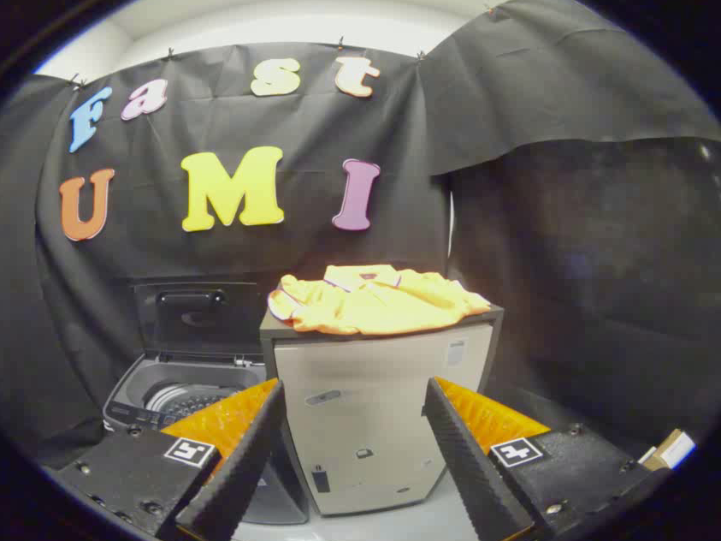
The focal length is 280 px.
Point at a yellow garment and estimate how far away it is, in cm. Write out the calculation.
Pixel: (375, 300)
Opposite edges: (268, 300), (486, 300)
Apparent span = 486 − 268 = 218 px
Physical span ≈ 36.4 cm
Distance from the camera = focal length × physical span ÷ apparent span = 280 × 36.4 ÷ 218 = 46.8 cm
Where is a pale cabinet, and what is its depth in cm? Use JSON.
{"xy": [382, 418], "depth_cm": 42.2}
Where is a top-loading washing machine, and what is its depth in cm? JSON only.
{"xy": [181, 392], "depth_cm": 61.2}
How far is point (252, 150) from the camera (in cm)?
82.1
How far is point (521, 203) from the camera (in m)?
0.670
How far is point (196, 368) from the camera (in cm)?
62.5
